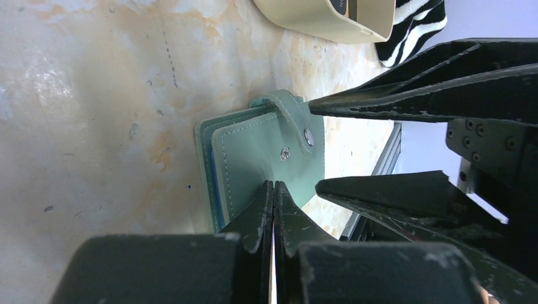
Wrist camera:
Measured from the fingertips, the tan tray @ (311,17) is 92 millimetres away.
